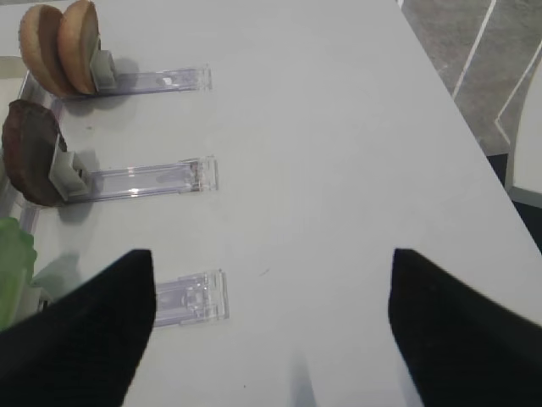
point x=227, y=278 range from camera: 0.348 meters
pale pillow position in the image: pale pillow not found
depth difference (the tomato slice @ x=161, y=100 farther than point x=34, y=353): can't see any tomato slice
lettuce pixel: x=13, y=263
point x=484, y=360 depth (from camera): 0.073 meters
